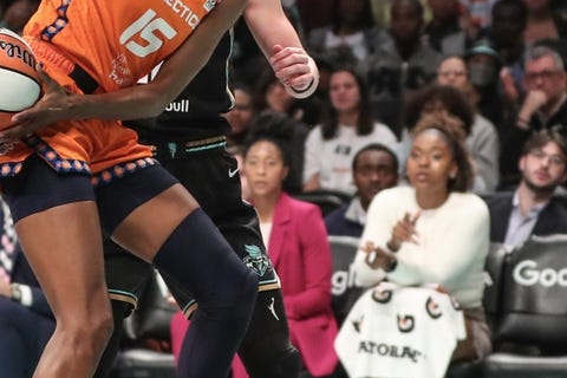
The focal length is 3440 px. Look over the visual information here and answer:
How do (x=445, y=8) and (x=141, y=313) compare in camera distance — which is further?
(x=445, y=8)

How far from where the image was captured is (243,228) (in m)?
9.72

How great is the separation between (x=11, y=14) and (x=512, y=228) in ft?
15.6

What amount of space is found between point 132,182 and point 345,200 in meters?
9.94

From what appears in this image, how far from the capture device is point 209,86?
9.73 meters

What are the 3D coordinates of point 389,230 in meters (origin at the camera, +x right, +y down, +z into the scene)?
(0.50, 0.20, 16.22)

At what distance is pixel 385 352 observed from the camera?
620 inches

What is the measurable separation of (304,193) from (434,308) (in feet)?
8.67

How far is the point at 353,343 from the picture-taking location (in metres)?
15.9

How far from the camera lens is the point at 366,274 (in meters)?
16.2

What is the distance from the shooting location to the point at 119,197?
8.20 m

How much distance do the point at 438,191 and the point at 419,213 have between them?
0.15 meters

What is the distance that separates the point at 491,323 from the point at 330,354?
1.00 metres

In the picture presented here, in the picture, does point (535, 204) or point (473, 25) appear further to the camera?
point (473, 25)

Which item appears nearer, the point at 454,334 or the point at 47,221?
the point at 47,221

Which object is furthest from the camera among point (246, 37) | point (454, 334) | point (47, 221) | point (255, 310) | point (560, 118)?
point (246, 37)

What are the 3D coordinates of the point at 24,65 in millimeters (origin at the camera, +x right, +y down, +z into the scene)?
(-587, -280, 7777)

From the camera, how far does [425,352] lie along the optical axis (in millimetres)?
15645

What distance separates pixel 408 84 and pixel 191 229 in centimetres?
1217

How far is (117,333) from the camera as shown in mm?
9333

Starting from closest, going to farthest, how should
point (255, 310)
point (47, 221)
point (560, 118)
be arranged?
1. point (47, 221)
2. point (255, 310)
3. point (560, 118)

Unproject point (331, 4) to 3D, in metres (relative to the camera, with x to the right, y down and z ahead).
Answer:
(0.31, -1.19, 22.17)

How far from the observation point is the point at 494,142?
61.2 ft
